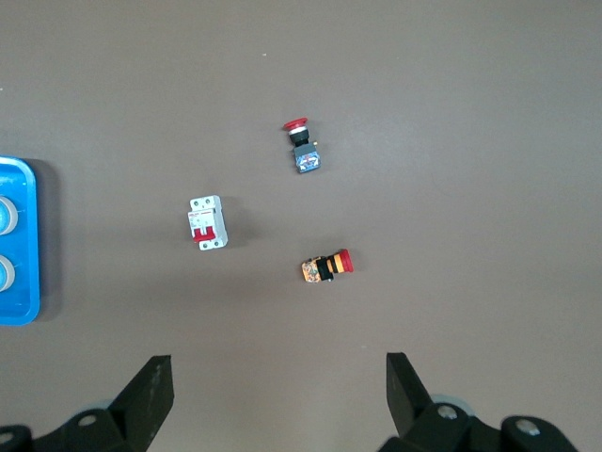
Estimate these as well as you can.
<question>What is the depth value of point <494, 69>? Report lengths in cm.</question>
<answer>55.4</answer>
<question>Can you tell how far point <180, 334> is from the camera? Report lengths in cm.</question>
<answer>60.6</answer>
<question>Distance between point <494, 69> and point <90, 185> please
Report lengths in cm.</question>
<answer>65.5</answer>
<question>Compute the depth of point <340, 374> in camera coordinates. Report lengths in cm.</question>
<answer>61.7</answer>
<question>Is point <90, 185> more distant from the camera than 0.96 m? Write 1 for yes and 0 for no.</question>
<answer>0</answer>
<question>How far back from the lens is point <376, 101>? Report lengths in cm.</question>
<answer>56.0</answer>
